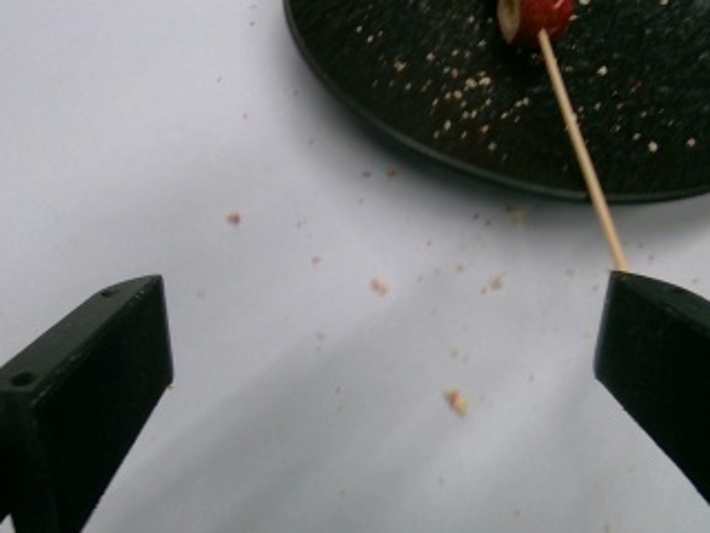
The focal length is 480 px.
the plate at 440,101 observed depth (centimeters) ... 17.8
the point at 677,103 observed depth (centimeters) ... 18.8
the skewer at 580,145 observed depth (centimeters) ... 16.8
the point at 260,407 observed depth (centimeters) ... 13.4
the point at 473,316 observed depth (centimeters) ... 15.2
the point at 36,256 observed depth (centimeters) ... 15.1
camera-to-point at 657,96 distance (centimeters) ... 19.1
